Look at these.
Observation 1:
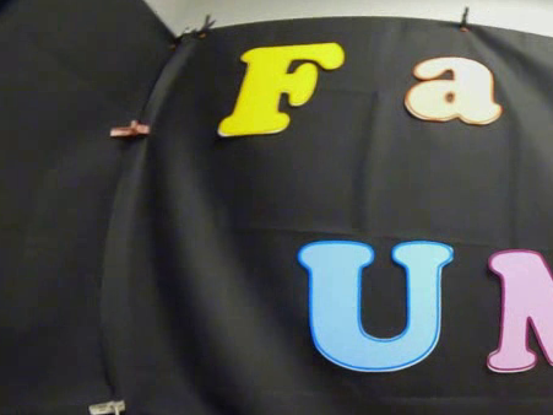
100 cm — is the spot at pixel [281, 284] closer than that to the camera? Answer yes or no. Yes.
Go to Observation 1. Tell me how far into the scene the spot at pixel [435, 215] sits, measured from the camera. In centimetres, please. 79.6 cm.
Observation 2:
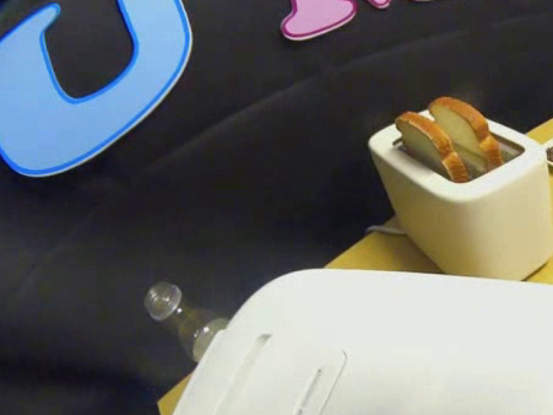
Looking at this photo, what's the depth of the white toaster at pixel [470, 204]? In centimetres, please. 31.3 cm.
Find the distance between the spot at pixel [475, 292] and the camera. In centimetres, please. 18.5 cm.
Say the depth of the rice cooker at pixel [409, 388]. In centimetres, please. 16.0 cm.
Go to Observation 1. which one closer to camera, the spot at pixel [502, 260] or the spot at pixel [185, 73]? The spot at pixel [502, 260].
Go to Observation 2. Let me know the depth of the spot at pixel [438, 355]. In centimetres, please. 16.6 cm.
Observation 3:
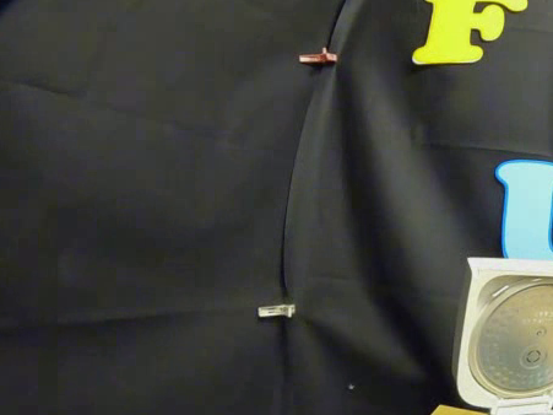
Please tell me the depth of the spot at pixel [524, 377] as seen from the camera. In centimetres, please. 42.3 cm.
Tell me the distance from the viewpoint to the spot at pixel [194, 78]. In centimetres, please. 81.7 cm.
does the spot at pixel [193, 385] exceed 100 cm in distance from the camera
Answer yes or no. No.
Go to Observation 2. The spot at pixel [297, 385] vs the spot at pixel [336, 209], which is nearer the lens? The spot at pixel [297, 385].
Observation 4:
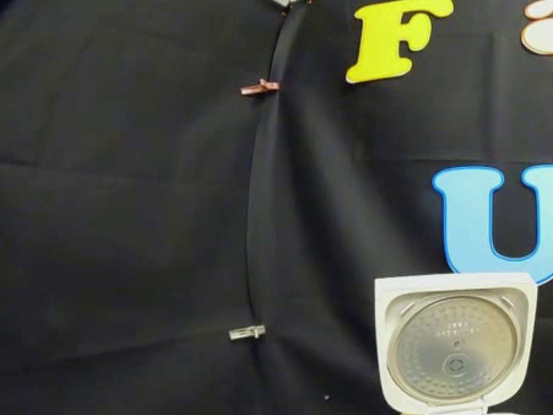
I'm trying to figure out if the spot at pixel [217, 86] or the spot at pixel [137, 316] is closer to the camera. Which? The spot at pixel [137, 316].
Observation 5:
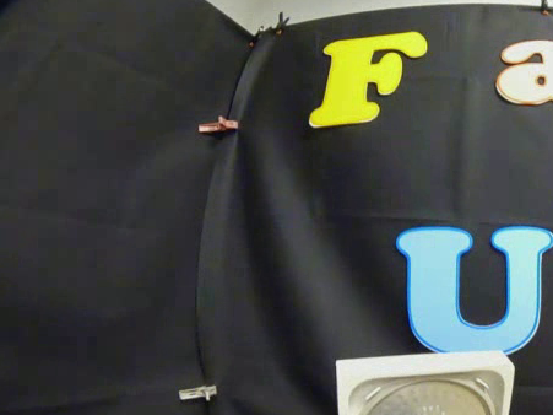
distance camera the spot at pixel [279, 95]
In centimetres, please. 108.2 cm.
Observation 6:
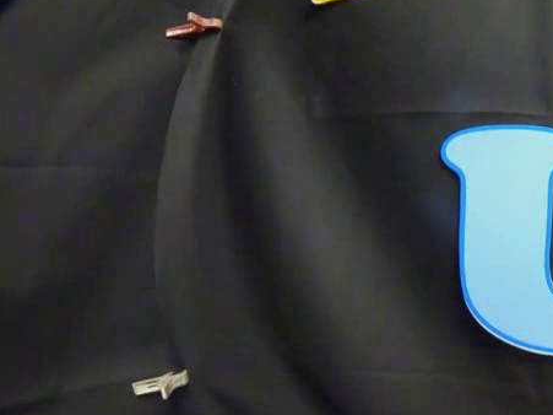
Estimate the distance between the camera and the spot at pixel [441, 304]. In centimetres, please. 43.2 cm.
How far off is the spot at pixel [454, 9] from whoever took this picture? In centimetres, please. 44.9 cm.
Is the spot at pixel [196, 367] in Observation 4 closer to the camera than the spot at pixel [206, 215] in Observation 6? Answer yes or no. No.
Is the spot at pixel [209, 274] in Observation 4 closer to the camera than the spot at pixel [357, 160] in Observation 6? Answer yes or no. No.
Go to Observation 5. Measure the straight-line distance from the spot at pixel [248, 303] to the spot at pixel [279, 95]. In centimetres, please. 62.4 cm.
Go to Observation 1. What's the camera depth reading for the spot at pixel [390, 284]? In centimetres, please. 78.9 cm.
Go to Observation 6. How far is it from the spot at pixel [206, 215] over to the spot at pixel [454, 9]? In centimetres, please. 52.2 cm.
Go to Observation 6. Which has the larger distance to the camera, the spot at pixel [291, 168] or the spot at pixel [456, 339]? The spot at pixel [291, 168].
